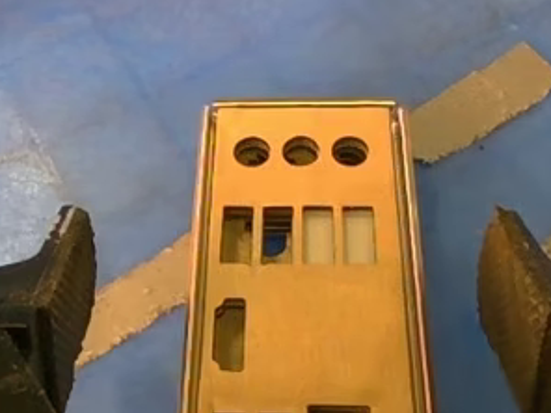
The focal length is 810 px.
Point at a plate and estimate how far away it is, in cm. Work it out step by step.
Pixel: (306, 350)
Edges: (187, 345), (425, 345)
Size in pixels = 425 - 187 = 238 px
Real size ≈ 4.7 cm
Depth = focal length × real size / size in pixels = 810 × 4.7 / 238 = 16.0 cm
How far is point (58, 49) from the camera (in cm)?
23.6
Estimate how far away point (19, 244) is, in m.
0.20
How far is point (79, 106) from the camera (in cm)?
22.3
